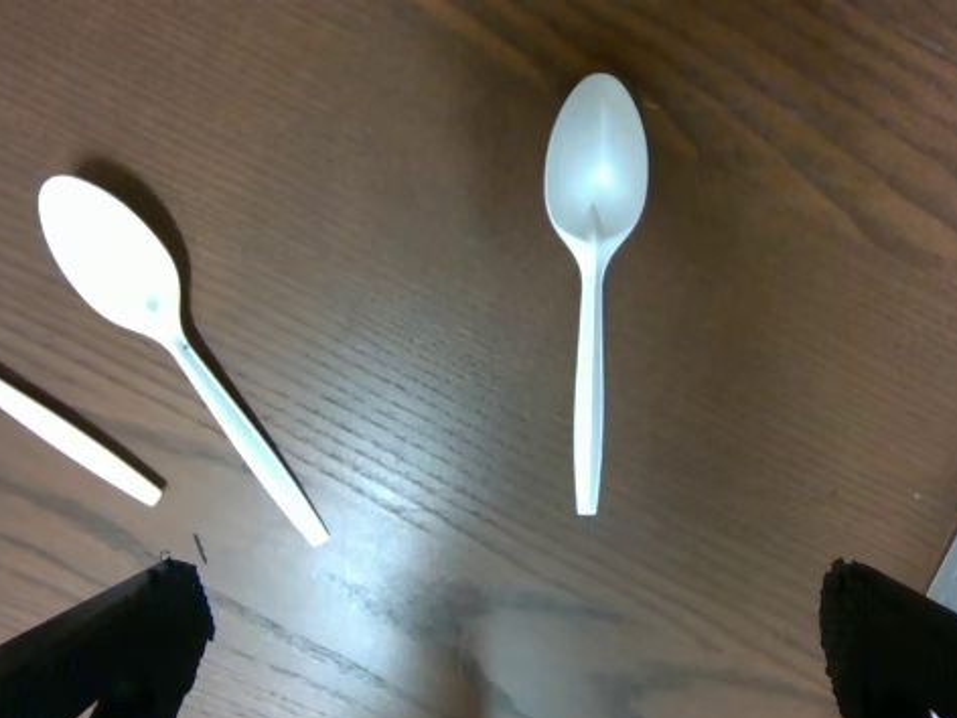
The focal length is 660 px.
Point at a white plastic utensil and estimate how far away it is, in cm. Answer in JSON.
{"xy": [597, 155], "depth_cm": 23.8}
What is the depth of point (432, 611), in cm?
28.3
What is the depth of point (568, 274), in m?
0.256
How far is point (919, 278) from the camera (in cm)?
25.8
